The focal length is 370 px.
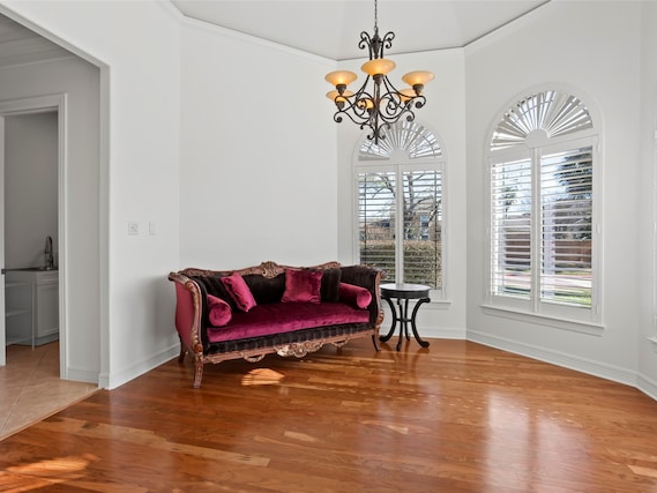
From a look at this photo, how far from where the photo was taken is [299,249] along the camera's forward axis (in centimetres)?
462

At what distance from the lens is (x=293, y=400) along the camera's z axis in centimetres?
282

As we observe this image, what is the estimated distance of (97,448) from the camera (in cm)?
215

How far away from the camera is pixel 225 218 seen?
4182 millimetres

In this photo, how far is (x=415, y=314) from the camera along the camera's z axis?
4196 mm

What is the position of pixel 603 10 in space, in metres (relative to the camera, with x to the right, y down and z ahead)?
(2.41, -2.07, 3.30)

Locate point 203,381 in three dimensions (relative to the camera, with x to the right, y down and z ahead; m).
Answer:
(-1.06, 1.15, 3.17)

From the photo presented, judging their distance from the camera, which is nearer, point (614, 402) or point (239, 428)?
point (239, 428)

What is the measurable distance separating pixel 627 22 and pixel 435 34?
1.83 m

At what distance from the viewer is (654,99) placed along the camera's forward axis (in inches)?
116

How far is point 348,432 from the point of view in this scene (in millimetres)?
2342

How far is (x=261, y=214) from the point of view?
14.4 ft

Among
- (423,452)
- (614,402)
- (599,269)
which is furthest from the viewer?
(599,269)

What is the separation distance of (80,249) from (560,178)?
4.41 m

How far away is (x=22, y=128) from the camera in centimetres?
423

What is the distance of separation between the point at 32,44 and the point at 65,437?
310 cm

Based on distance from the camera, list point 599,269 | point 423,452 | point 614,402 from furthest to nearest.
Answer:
1. point 599,269
2. point 614,402
3. point 423,452

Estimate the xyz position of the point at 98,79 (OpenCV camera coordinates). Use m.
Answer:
(-1.90, -1.38, 3.08)

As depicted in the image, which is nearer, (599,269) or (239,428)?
(239,428)

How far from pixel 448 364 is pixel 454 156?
2426mm

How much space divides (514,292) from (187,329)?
10.9 ft

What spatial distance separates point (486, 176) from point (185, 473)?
13.1 ft
